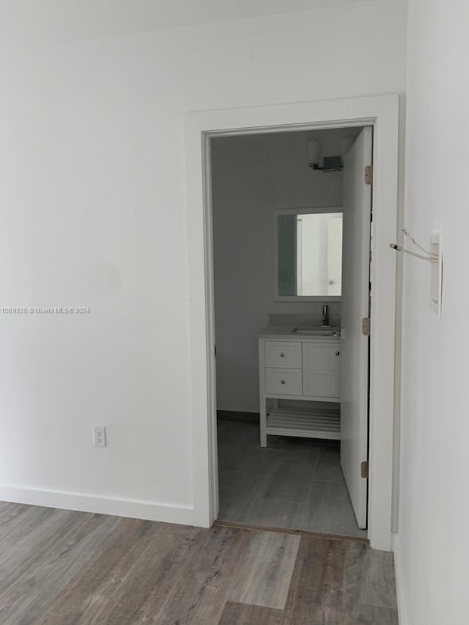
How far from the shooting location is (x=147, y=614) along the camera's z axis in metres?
2.01

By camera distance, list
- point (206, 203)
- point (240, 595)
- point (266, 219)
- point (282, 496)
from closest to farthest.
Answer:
point (240, 595), point (206, 203), point (282, 496), point (266, 219)

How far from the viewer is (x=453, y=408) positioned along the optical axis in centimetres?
97

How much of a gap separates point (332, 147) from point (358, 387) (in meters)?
2.14

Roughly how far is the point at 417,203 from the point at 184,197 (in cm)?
117

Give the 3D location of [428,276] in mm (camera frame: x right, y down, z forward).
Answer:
(549, -102, 1420)

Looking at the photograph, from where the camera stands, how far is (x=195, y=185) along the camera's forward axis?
2.44 metres

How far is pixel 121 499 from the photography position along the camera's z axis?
2783 mm

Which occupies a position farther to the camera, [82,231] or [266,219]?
[266,219]

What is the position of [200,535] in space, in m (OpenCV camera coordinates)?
(-0.17, 1.14, 2.57)

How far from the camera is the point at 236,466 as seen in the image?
135 inches

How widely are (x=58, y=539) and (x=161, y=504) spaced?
1.78 ft

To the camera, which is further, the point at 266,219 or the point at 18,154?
the point at 266,219

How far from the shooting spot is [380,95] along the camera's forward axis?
7.22ft

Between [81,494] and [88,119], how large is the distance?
6.73ft

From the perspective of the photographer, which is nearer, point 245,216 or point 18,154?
point 18,154

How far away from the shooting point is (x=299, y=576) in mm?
2220

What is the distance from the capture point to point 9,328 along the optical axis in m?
2.88

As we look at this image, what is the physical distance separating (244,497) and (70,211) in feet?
6.23

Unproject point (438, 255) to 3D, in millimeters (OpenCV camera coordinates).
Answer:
(468, -131, 1153)

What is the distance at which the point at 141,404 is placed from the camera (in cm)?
269

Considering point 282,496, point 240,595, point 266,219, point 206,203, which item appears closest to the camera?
point 240,595

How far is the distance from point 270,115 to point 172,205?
0.64 metres
